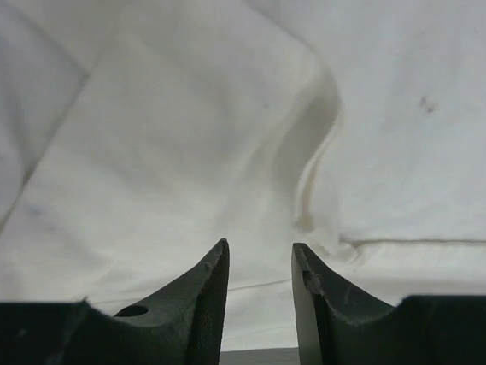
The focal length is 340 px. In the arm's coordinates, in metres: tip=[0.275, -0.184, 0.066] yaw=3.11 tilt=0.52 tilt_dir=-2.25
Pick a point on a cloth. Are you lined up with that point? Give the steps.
Cloth: pixel (366, 130)
Spot straight below the gripper: (232, 198)
Gap right in the image ≈ 0.083 m
Gap up in the image ≈ 0.034 m
Image right, in the arm's axes = (cos(yaw), sin(yaw)) = (cos(3.11), sin(3.11)) = (-1.000, 0.032)
Image up, in the arm's axes = (-sin(yaw), cos(yaw)) = (-0.032, -1.000)
Move = gap right × image right + gap up × image up = 0.083 × (-1.000, 0.032) + 0.034 × (-0.032, -1.000) = (-0.084, -0.031) m
Target = tip + move = (0.275, -0.184) + (-0.084, -0.031) = (0.191, -0.215) m
Distance to move = √((-0.084)² + (-0.031)²) = 0.090 m
Lined up (within 0.02 m)? 0.090 ≥ 0.02, so no
